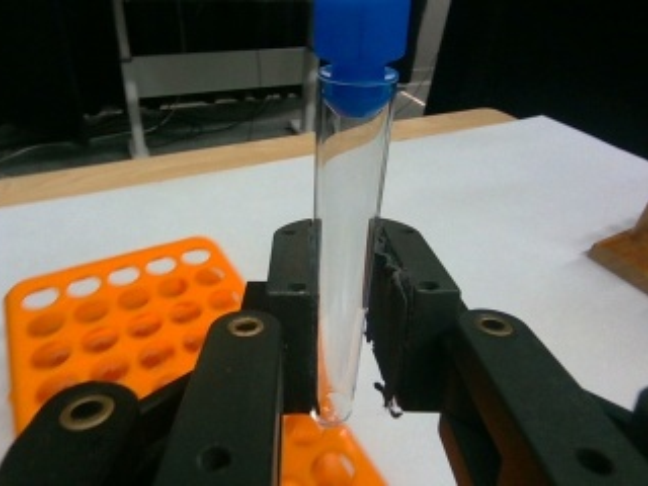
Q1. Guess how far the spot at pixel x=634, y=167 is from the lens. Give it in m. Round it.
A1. 0.59 meters

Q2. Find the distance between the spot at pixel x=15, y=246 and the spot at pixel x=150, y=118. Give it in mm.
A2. 1893 millimeters

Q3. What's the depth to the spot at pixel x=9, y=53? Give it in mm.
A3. 1444 millimeters

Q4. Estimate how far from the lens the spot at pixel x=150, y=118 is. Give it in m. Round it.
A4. 2.04 meters

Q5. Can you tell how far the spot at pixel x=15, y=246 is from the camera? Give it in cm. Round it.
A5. 34 centimeters

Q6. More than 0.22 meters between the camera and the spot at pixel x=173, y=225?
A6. yes

